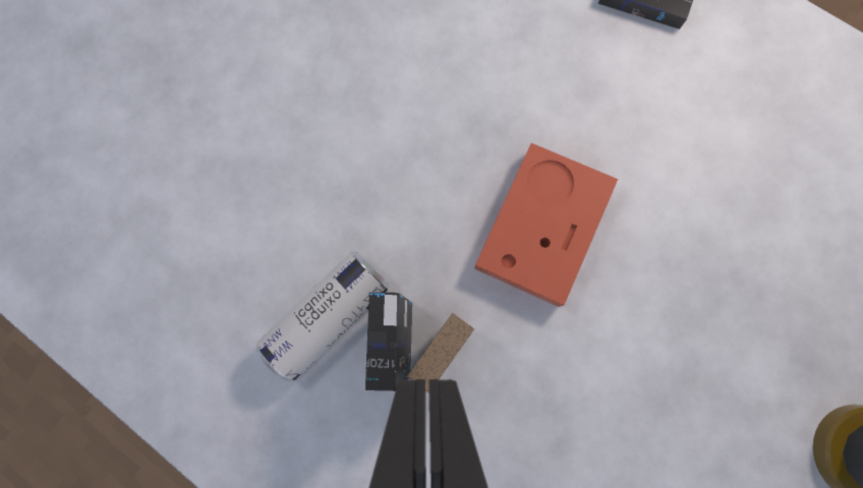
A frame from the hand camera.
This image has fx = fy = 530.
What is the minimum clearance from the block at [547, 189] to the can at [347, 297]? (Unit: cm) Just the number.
8.8

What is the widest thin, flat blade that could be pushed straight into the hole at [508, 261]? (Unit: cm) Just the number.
1.4

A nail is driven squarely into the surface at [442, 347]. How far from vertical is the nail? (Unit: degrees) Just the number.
0

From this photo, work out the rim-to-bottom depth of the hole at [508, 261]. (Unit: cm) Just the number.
0.7

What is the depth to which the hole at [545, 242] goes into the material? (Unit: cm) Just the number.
1.6

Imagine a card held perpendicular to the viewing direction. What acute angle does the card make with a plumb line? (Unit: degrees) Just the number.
80

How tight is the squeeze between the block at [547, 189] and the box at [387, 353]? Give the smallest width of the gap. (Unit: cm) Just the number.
7.3

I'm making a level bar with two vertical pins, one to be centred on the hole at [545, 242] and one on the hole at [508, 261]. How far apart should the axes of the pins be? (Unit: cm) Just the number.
4.0

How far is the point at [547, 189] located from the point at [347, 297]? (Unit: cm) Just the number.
22.4

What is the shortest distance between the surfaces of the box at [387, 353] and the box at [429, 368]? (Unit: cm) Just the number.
0.5

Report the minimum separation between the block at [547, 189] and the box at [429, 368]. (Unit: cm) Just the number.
5.3

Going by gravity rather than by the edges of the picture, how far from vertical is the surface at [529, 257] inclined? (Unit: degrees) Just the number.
90

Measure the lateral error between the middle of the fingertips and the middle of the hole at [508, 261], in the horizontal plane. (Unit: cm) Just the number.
9.9

